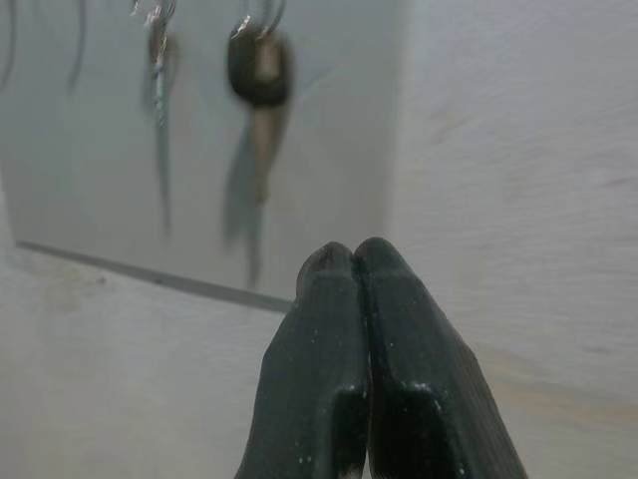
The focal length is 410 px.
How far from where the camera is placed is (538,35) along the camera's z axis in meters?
0.16

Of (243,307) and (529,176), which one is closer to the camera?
(529,176)

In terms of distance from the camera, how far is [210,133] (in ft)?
0.71

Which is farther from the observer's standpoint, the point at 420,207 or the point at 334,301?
the point at 420,207

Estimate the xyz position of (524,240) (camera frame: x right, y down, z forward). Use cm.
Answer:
(9.3, 0.3, 18.0)

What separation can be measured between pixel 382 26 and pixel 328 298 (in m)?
0.15

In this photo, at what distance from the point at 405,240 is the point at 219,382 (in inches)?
6.29

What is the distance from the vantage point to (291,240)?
217 mm

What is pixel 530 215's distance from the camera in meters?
0.18

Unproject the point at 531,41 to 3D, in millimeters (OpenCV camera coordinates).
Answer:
(86, -78, 161)

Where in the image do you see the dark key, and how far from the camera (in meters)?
[260, 68], 0.198 meters

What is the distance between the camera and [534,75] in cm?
16.3

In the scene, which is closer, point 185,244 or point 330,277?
point 330,277

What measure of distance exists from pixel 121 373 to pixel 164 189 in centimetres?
15.9

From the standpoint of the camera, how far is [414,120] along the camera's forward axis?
0.18m

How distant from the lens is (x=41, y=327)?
1.078 ft

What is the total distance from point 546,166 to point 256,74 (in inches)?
5.53

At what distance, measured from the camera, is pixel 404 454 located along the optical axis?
60 millimetres
